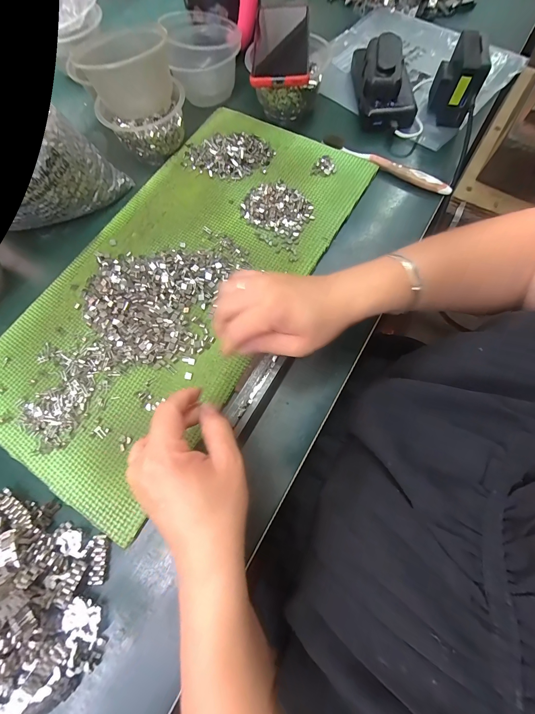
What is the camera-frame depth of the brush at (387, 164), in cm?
39.3
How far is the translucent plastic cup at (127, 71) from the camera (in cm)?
37.8
